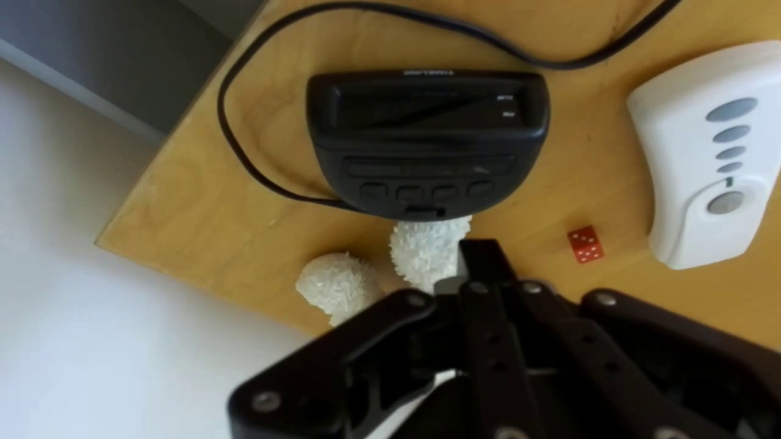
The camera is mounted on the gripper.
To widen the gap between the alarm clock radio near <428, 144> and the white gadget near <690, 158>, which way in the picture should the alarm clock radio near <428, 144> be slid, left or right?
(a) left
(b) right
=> (a)
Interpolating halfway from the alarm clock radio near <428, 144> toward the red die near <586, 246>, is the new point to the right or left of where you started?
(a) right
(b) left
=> (a)
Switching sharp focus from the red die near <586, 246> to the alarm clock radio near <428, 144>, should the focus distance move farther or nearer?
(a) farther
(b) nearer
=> (b)
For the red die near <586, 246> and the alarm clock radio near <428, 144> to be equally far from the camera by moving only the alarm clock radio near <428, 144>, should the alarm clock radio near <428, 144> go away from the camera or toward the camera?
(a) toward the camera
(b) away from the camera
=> (b)
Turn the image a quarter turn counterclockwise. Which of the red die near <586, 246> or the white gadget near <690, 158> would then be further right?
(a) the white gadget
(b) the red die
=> (b)
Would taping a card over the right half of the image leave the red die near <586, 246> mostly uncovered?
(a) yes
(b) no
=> (b)
